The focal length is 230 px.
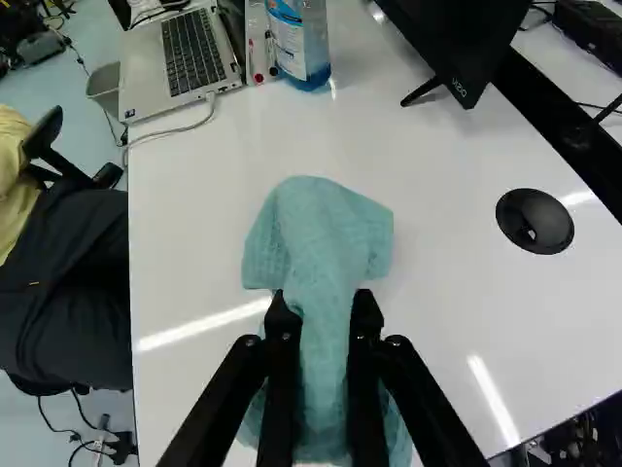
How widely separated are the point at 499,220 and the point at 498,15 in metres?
0.214

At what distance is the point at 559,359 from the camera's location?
224 mm

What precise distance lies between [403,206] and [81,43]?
3461mm

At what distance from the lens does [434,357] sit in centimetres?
23.4

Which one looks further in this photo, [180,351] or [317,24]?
[317,24]

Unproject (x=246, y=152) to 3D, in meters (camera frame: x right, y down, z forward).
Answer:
(-0.114, -0.140, 0.357)

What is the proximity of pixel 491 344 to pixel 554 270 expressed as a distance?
11.8 centimetres

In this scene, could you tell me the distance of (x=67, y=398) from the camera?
3.101 ft

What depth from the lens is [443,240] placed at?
0.280m

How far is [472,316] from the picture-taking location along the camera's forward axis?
0.246 metres

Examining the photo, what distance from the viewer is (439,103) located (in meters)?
0.364

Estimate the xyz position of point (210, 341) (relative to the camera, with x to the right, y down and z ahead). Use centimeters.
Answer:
(-12.2, 11.0, 25.7)

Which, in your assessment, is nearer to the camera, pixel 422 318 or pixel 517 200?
pixel 422 318

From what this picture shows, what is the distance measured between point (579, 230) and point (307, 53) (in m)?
0.430

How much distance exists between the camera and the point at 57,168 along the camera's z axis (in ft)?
2.078

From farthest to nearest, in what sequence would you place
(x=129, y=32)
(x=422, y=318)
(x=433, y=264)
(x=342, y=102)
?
(x=129, y=32)
(x=342, y=102)
(x=433, y=264)
(x=422, y=318)

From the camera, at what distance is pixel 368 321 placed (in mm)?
121
